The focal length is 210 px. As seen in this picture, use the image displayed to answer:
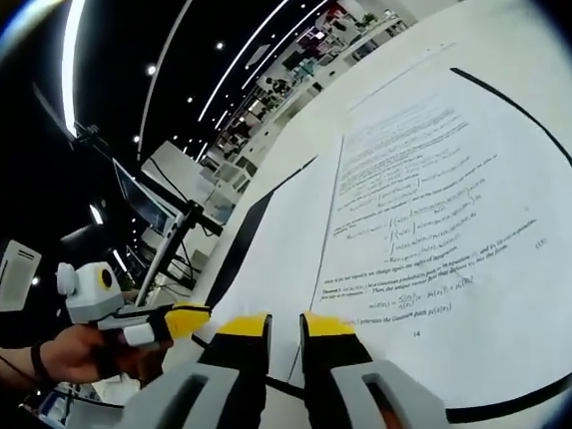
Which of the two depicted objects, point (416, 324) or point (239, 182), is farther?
point (239, 182)

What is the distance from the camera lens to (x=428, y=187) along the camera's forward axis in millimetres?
112

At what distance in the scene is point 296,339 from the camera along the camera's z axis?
0.403 ft

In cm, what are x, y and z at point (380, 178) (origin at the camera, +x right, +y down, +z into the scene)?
(7.8, -3.0, 15.9)

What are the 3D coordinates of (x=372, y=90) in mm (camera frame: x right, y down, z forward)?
(171, -246, 338)

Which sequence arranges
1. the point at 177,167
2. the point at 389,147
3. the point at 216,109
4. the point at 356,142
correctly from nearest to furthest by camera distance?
the point at 389,147, the point at 356,142, the point at 177,167, the point at 216,109

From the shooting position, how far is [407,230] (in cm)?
10.9

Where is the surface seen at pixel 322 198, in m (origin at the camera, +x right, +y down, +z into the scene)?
(0.040, -0.018, 0.224)

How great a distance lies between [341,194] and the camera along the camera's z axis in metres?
0.196

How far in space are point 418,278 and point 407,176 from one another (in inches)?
3.16

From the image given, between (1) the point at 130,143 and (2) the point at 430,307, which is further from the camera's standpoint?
(1) the point at 130,143

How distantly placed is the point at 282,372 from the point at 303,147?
1.414ft

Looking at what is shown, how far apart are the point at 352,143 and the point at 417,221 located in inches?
6.57

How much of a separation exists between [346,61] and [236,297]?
2422 mm

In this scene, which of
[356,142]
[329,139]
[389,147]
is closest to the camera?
[389,147]

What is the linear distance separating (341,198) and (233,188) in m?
3.421

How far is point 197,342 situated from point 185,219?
32.7cm

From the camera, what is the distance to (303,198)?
268 mm

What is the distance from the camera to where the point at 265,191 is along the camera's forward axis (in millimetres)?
487

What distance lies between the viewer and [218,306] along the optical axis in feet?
0.906

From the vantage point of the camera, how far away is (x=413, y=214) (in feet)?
0.366

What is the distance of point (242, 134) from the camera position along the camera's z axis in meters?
4.852

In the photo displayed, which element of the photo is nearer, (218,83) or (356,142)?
(356,142)
